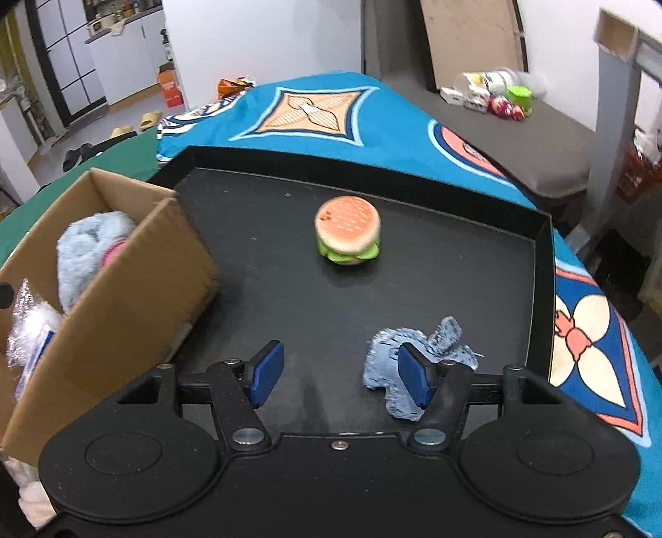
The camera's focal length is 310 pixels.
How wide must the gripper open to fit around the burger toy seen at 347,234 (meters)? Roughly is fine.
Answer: approximately 0.05 meters
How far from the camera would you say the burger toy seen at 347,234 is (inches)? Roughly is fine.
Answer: approximately 9 inches
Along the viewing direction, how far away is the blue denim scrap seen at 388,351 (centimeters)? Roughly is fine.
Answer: approximately 18 centimeters
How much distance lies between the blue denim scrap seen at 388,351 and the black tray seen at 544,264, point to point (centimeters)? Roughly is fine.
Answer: approximately 15 centimeters
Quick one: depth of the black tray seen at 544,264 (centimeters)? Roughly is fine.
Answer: approximately 21 centimeters
